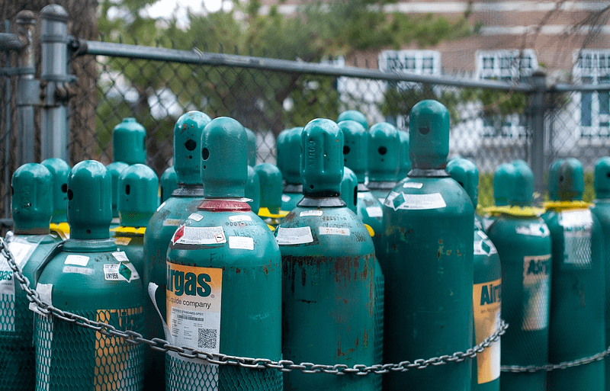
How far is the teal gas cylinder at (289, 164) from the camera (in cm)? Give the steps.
Edge pixels: (289, 128), (289, 211)
Real size ≈ 36.6 cm
Size in pixels = 211 − 128 = 83 px
Focal length ≈ 600 px
Distance from the camera = focal length × real size ÷ size in pixels = 600 × 36.6 ÷ 83 = 264.6 cm
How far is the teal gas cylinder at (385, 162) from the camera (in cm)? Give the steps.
Edge pixels: (384, 122), (382, 203)
Real size ≈ 37.3 cm
Size in pixels = √((384 − 382)² + (203 − 122)²) = 81 px
Distance from the camera = focal length × real size ÷ size in pixels = 600 × 37.3 ÷ 81 = 276.3 cm
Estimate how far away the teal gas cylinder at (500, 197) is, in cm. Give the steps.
Edge pixels: (505, 163), (487, 231)
Real size ≈ 35.0 cm
Size in pixels = √((505 − 487)² + (231 − 163)²) = 70 px
Distance from the camera = focal length × real size ÷ size in pixels = 600 × 35.0 ÷ 70 = 300.0 cm
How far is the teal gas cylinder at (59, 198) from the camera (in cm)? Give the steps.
Edge pixels: (54, 157), (64, 239)
Real size ≈ 32.6 cm
Size in pixels = √((64 − 54)² + (239 − 157)²) = 83 px
Distance from the camera = focal length × real size ÷ size in pixels = 600 × 32.6 ÷ 83 = 235.7 cm
